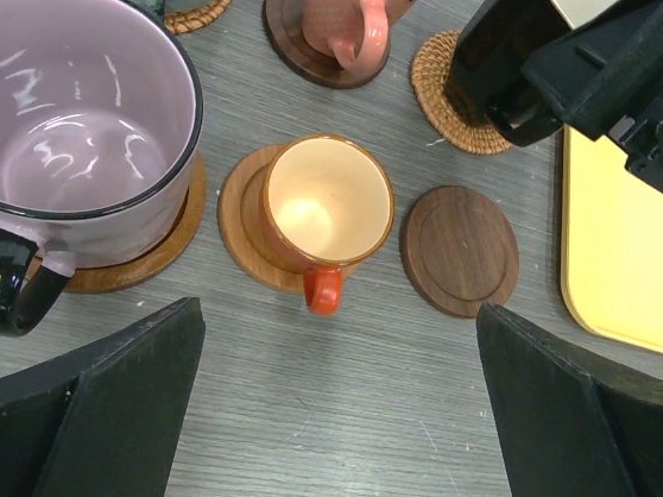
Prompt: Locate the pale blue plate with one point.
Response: No pale blue plate visible.

